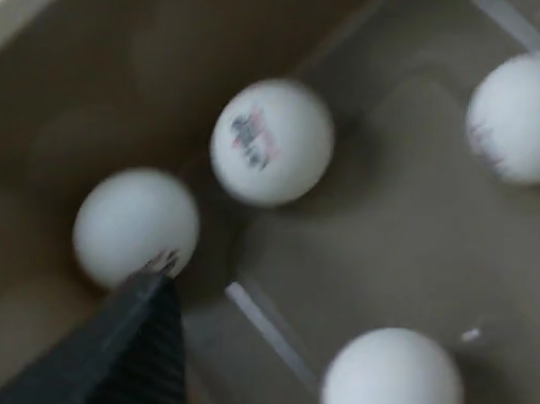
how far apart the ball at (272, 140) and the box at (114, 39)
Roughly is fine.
around 6 cm
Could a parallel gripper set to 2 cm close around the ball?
no
